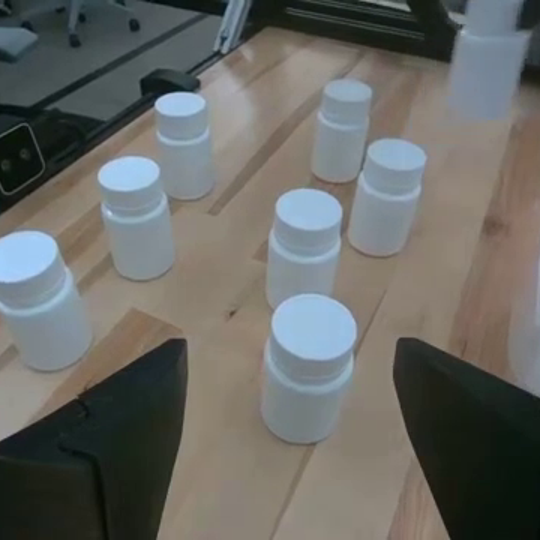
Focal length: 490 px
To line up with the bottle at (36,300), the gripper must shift left.
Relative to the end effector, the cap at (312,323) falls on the right.
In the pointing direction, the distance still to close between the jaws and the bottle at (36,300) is 5 inches.
